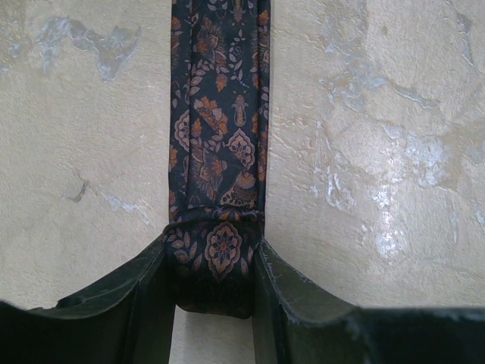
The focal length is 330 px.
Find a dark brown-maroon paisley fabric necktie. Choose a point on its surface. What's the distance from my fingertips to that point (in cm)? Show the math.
Where the fingertips would meet: pixel (214, 237), depth ≈ 14.8 cm
Dark brown-maroon paisley fabric necktie: pixel (218, 26), depth ≈ 16.4 cm
Ahead = object depth - fingertip depth = 16.4 - 14.8 = 1.6 cm
Right of the fingertips ≈ 0.1 cm
Down from the fingertips ≈ -10.3 cm
Distance = √(ahead² + right² + down²) = √(1.6² + 0.1² + (-10.3)²) = 10.4 cm
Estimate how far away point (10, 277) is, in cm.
17.0
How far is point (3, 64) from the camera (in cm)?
18.5
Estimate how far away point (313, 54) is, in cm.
16.3
